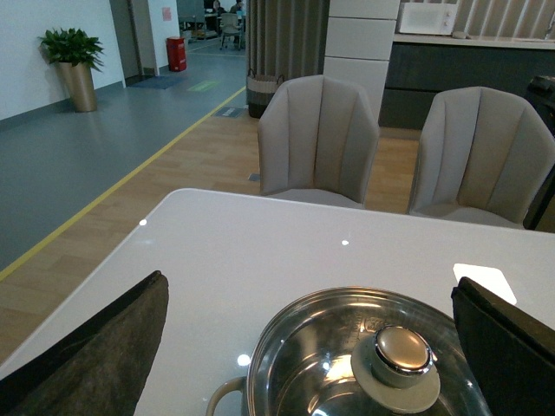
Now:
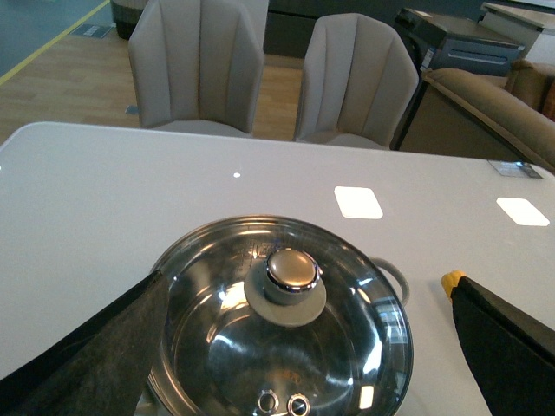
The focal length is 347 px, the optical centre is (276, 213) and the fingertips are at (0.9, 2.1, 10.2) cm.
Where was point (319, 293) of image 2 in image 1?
[432, 380]
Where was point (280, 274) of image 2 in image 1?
[389, 352]
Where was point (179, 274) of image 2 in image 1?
[288, 336]
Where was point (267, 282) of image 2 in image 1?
[375, 359]
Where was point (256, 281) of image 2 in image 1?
[363, 356]
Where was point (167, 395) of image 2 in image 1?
out of view
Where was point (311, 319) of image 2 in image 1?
[422, 408]
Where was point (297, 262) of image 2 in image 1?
[408, 342]
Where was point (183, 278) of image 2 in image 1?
[292, 341]
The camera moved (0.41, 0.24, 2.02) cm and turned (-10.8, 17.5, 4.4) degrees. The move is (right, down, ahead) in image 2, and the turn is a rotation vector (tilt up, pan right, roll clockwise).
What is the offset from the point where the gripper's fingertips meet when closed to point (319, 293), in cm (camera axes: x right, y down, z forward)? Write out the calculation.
In image 1: (432, 380)
Lens distortion: small
Without the rotation = (432, 380) rotated by (10.8, -17.5, -4.4) degrees = (319, 288)
Disparity in y = 288 - 293 = -5 px, too small to triangulate
Estimated depth ≈ 29.1 cm
Right of the camera = (x - centre x) × depth / focal length = (319 - 276) × 29.1 / 347 = 3.6 cm
Down from the camera = (y - centre y) × depth / focal length = (293 - 213) × 29.1 / 347 = 6.7 cm
Offset = (right, down, depth) - fingertips = (3.6, 6.7, 29.1) - (0.9, 2.1, 10.2) = (2.7, 4.6, 18.9) cm
Would closing now pinch that exact spot? no
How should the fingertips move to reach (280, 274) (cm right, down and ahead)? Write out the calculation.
In image 1: (389, 352)
Lens distortion: small
Without the rotation = (389, 352) rotated by (10.8, -17.5, -4.4) degrees = (283, 271)
Disparity in x = 283 - 280 = 3 px, too small to triangulate
Estimated depth ≈ 27.2 cm
Right of the camera = (x - centre x) × depth / focal length = (280 - 276) × 27.2 / 347 = 0.3 cm
Down from the camera = (y - centre y) × depth / focal length = (274 - 213) × 27.2 / 347 = 4.8 cm
Offset = (right, down, depth) - fingertips = (0.3, 4.8, 27.2) - (0.9, 2.1, 10.2) = (-0.6, 2.7, 17.0) cm
Would closing now pinch that exact spot? no
